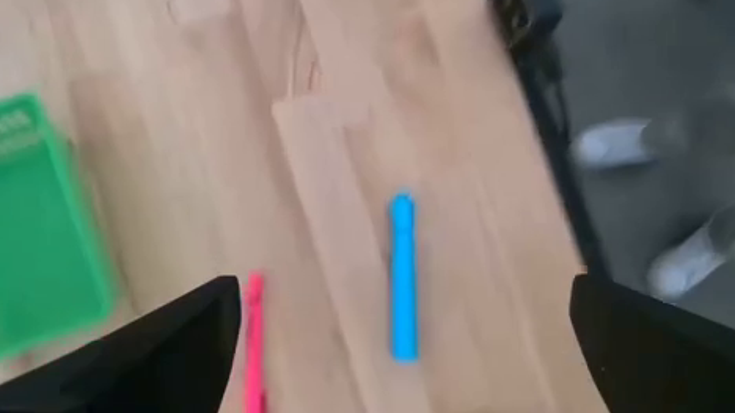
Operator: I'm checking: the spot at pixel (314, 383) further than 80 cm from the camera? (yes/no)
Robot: No.
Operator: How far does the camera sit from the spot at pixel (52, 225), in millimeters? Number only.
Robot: 363
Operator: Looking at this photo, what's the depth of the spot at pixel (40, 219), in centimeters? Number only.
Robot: 36.3
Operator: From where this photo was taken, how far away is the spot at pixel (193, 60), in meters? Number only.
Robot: 0.390
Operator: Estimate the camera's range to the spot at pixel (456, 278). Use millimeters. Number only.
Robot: 391
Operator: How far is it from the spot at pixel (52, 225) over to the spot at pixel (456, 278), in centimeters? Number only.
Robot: 30.0
